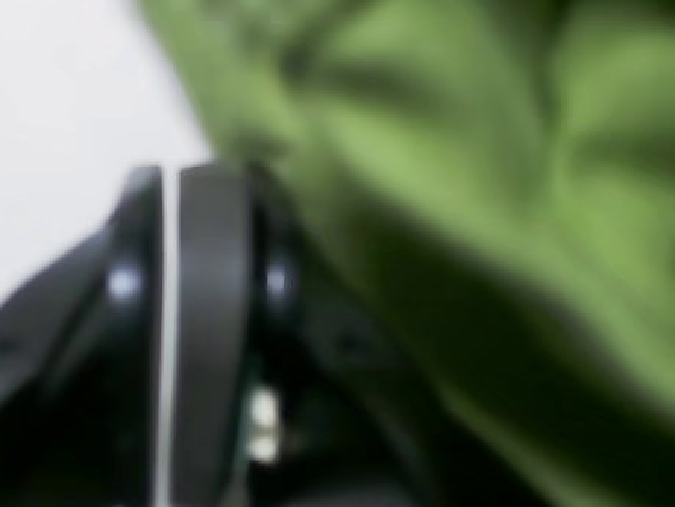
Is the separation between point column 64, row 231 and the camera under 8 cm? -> nope
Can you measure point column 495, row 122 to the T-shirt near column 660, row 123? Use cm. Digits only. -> 2.3
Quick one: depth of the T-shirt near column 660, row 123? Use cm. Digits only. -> 13.0
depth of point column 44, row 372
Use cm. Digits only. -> 8.0
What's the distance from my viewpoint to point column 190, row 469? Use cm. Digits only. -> 9.9
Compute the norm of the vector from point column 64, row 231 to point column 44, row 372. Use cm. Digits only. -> 6.2
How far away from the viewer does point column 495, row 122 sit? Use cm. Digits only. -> 12.9
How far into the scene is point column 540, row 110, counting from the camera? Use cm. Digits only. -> 13.1
